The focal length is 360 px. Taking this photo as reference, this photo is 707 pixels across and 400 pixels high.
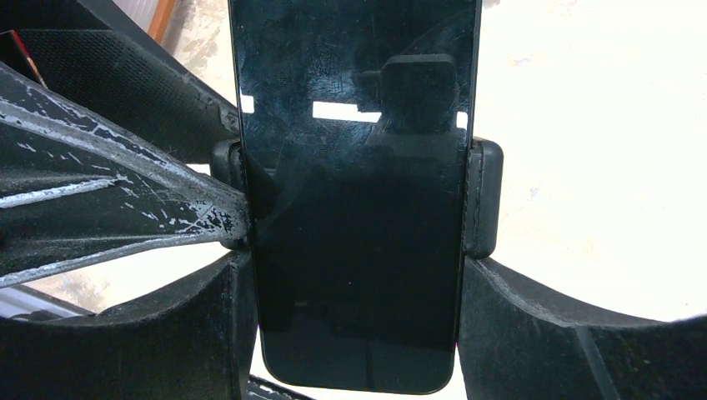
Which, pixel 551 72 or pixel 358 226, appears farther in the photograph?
pixel 551 72

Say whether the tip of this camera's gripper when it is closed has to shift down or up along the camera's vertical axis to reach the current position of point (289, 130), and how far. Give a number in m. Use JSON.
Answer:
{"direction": "up", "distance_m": 0.038}

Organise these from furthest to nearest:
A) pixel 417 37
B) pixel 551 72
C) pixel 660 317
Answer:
pixel 551 72, pixel 660 317, pixel 417 37

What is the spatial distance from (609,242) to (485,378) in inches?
10.23

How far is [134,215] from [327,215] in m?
0.05

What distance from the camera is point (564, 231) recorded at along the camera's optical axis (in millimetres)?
305

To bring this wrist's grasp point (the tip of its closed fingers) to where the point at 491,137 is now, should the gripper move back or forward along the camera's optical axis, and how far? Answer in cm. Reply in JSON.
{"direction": "forward", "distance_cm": 17.8}

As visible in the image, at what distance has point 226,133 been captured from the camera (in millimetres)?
137

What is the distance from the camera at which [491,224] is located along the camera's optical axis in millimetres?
106

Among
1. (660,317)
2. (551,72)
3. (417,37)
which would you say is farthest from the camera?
(551,72)

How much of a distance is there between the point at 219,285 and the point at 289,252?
27 millimetres

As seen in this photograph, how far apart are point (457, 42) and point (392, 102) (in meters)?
0.02

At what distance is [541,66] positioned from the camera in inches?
12.74

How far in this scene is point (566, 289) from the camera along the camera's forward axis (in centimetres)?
30.0

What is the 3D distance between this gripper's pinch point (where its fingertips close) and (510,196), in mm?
217

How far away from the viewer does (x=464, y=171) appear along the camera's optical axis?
0.10 meters

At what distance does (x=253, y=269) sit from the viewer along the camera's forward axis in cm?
12.5

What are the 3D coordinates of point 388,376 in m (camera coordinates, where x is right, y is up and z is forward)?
(0.010, -0.062, 0.131)

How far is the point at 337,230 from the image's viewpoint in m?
0.12

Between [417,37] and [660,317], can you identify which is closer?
[417,37]

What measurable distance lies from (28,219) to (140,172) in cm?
3.5

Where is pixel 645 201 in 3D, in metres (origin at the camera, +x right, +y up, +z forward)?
(0.233, 0.004, 0.292)

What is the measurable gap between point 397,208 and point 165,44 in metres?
0.45

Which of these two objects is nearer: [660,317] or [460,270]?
[460,270]

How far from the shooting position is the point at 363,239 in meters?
0.11

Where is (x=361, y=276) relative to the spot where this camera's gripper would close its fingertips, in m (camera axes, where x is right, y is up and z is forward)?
(0.002, -0.008, -0.031)

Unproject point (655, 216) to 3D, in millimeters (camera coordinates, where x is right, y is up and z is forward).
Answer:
(239, -8, 289)
